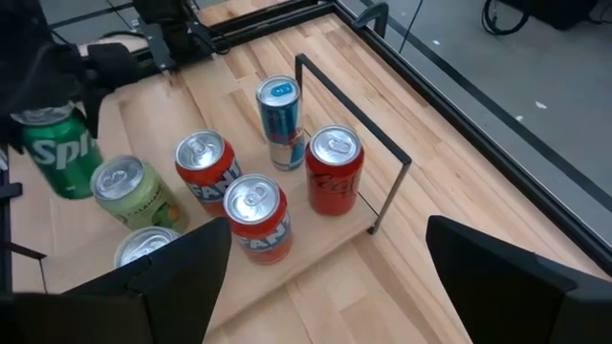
Q: To slide the silver-topped can located at <149, 238> away from the centre of the photo, which side of it should I push, left or right?
A: Right
Q: In a top-to-bottom list of what's in the photo, would the red can located at <335, 149> be placed after the silver-topped can located at <149, 238>?
A: No
Q: Which side of the silver-topped can located at <149, 238>, left or right as the camera sees it, would you poke so that it slides closer to the red can located at <335, 149>?
A: Left
